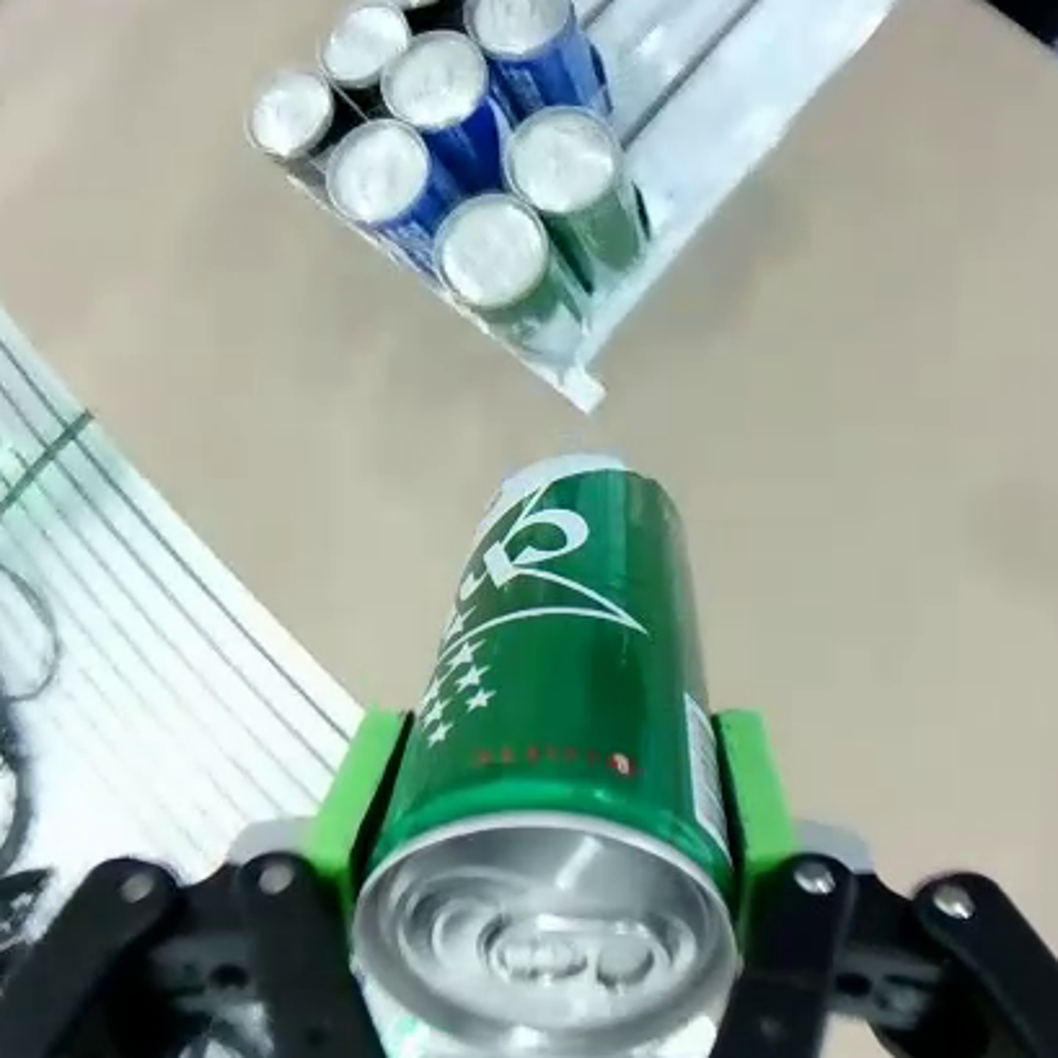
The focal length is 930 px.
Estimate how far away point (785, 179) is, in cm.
51.1
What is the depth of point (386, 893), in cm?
10.1
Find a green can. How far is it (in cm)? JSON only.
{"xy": [539, 911], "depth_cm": 10.2}
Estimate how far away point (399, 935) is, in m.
0.103
